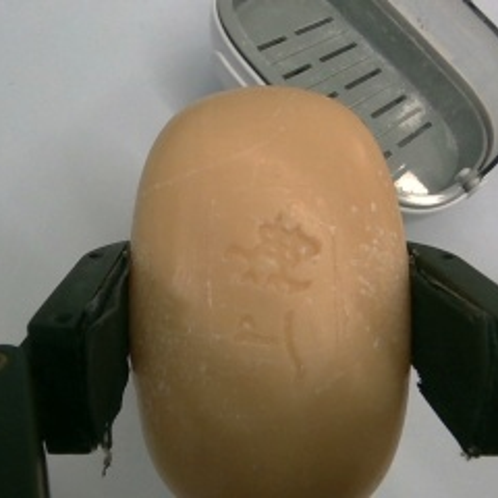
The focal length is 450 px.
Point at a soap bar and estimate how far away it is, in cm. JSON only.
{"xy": [268, 258], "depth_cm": 7.2}
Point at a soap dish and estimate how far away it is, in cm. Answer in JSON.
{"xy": [413, 59], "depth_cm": 19.7}
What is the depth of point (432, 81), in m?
0.195
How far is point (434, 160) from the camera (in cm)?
18.6
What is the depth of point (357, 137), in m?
0.081
